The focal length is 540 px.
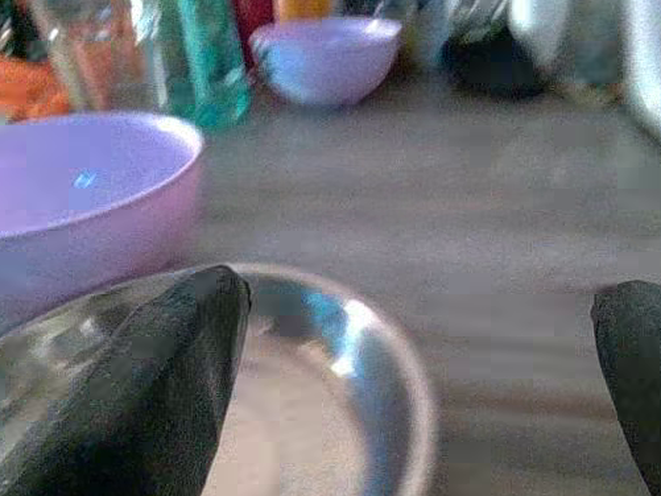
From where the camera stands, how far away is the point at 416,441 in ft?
0.429

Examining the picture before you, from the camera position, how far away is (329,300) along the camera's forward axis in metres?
0.182

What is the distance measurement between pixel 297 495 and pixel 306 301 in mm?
64

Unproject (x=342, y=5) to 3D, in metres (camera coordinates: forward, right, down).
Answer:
(0.575, 0.013, -0.257)

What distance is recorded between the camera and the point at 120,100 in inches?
14.66

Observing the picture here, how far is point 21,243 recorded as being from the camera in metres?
0.182

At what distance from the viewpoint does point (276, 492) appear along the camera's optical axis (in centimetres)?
14.8

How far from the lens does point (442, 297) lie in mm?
234

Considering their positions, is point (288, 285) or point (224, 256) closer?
point (288, 285)

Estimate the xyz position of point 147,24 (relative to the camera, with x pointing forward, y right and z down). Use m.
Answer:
(0.365, -0.121, -0.148)

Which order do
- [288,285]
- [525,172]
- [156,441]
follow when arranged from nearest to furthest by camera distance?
[156,441] < [288,285] < [525,172]

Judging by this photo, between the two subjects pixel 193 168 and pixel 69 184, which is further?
pixel 69 184

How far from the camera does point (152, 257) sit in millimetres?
219

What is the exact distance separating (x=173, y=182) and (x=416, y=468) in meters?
0.145

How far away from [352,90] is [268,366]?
13.54 inches

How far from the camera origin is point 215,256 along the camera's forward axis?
276mm

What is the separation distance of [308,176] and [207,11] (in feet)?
0.534

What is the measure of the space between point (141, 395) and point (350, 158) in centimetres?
33.5

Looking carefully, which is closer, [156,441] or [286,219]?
[156,441]

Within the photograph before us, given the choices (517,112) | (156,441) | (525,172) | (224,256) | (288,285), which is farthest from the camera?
(517,112)

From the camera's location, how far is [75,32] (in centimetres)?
35.3

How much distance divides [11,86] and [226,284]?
0.502 metres

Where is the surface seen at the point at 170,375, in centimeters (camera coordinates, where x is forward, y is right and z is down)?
(6.7, -2.0, 1.6)
